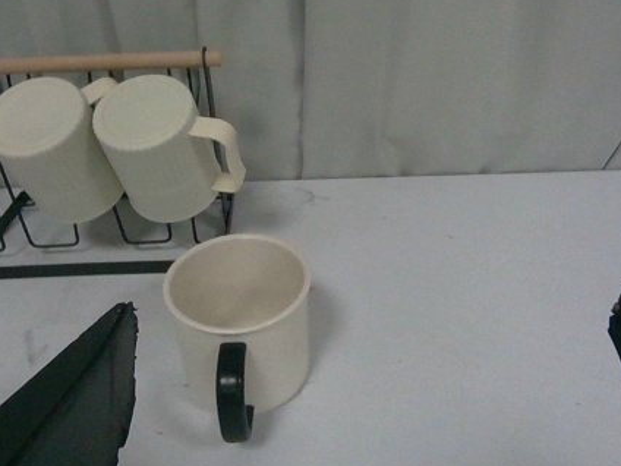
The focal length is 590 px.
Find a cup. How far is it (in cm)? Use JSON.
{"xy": [236, 289], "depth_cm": 43.3}
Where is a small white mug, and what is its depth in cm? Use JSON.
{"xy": [37, 123], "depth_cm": 41.4}
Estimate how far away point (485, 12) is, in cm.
51.8
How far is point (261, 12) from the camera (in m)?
0.513
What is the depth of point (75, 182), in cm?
43.9
